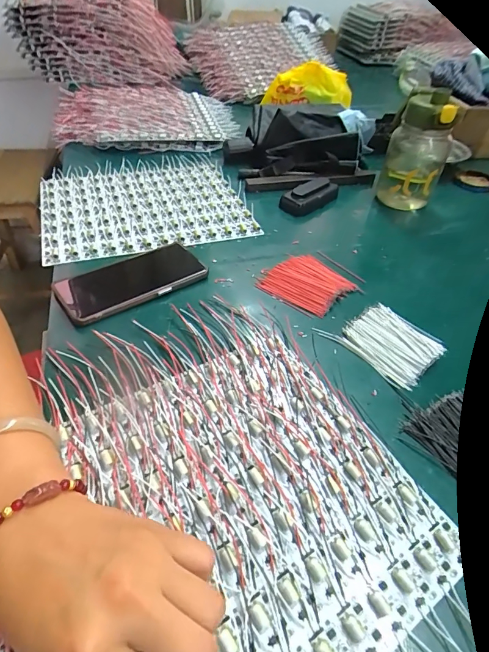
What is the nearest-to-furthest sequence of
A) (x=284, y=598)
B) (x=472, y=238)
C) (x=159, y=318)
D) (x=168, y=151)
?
(x=284, y=598) → (x=159, y=318) → (x=472, y=238) → (x=168, y=151)

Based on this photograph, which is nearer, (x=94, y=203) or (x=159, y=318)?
(x=159, y=318)

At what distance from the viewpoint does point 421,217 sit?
578 millimetres

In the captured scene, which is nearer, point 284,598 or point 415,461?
point 284,598

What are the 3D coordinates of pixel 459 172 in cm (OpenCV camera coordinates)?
(38.0, -27.1, 66.1)

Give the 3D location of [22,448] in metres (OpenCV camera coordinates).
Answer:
(-0.135, 0.075, 0.230)

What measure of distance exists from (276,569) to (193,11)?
4.835 feet

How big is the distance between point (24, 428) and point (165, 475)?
0.340ft

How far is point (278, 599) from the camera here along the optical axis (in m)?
0.234

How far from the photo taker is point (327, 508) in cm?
27.4

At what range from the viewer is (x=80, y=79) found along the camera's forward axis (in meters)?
0.988

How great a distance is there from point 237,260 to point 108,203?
23.0 cm

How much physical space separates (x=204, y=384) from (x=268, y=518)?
126mm

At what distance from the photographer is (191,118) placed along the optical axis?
782 millimetres

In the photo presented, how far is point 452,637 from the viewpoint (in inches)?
8.92

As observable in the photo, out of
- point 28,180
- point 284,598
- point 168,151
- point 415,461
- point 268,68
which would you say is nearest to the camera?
point 284,598

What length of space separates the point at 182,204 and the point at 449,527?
51.6 centimetres

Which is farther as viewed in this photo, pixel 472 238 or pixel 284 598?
pixel 472 238

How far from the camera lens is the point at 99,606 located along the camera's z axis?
16.1cm

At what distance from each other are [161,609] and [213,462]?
0.405 ft

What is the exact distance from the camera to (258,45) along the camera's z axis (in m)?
0.964

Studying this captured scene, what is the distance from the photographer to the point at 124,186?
607 millimetres

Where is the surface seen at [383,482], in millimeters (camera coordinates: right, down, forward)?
(107, 121, 290)
